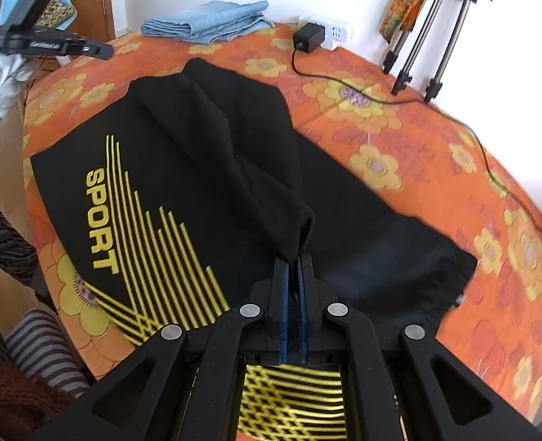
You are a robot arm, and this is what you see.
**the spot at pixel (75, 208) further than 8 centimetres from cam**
yes

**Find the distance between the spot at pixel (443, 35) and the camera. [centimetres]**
28.2

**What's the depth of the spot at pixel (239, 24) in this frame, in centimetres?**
43.7

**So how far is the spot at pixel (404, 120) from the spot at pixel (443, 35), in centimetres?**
21.2

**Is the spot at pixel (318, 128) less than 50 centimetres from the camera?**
yes

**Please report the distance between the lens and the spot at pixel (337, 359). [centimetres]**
6.7

